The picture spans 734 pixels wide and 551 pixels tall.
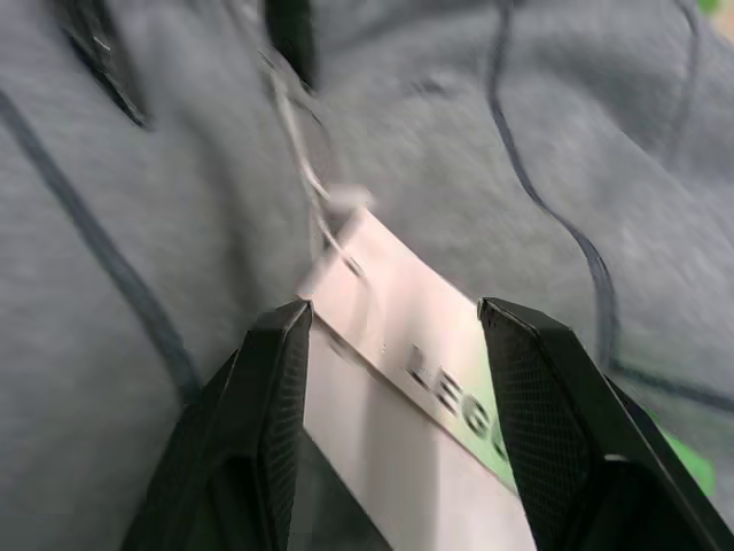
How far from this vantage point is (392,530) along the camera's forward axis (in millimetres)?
104

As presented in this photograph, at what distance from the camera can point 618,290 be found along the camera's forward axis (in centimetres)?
14.7

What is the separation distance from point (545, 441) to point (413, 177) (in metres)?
0.107

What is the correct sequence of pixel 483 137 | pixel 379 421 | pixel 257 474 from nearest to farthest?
pixel 257 474 → pixel 379 421 → pixel 483 137

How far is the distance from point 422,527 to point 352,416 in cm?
3.0

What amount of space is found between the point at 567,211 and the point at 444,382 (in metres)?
0.086

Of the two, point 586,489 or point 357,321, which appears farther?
point 357,321

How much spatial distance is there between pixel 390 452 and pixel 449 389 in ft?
0.075

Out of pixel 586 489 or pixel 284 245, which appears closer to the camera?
pixel 586 489

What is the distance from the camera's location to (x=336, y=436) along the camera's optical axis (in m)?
0.110

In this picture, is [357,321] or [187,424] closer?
[187,424]

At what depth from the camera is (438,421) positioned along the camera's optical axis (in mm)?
117

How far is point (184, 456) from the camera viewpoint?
0.061 metres

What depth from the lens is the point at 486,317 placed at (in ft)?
0.331

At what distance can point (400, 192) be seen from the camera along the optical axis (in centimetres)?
15.6

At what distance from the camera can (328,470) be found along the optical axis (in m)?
0.108

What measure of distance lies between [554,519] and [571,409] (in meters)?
0.019

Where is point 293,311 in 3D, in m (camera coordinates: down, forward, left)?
(0.007, 0.090, 0.014)

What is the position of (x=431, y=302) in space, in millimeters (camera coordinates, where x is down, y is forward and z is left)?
(8, 131, -20)

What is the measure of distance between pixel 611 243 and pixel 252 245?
12.2 centimetres

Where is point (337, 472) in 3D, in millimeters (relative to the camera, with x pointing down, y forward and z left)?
(47, 107, 6)

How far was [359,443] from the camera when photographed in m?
0.111

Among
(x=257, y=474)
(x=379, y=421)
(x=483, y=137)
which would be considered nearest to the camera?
(x=257, y=474)
